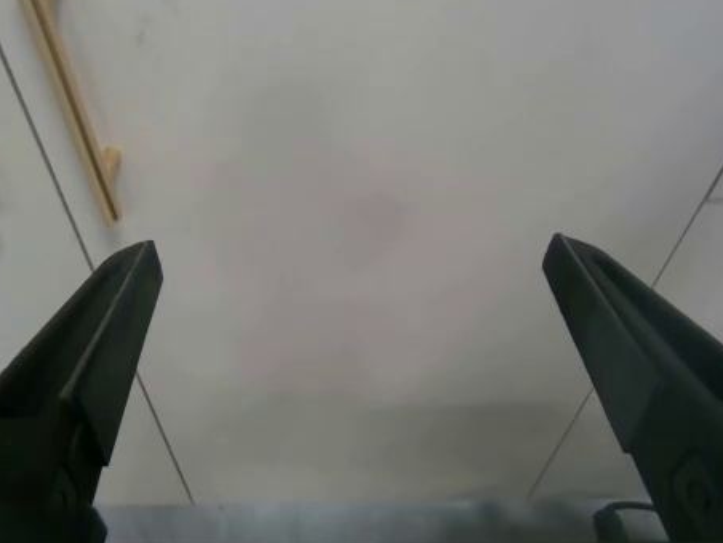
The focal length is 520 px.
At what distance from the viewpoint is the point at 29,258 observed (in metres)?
0.297

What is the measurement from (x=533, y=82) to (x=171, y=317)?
26.2 centimetres

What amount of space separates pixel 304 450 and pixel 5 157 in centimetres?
36.8

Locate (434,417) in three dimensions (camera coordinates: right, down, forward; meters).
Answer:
(0.064, 0.130, 0.469)

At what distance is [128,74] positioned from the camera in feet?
0.744

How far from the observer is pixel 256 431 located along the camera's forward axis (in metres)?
0.468

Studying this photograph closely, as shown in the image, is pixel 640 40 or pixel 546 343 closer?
pixel 640 40

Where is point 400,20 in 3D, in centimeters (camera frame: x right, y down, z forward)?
(1.6, -10.8, 22.4)

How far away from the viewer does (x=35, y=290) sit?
1.040ft

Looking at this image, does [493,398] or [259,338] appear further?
[493,398]

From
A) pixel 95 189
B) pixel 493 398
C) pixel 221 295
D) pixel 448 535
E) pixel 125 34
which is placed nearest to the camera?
pixel 125 34

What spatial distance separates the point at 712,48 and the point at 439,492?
50.3cm

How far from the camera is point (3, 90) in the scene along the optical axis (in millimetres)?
225

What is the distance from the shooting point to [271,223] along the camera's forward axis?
0.295 m

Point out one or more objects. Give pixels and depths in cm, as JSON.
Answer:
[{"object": "cabinet fronts", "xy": [367, 144], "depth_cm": 26.5}]

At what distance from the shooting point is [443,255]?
32.6 cm

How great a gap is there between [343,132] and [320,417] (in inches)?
11.08

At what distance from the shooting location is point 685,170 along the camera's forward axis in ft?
0.975
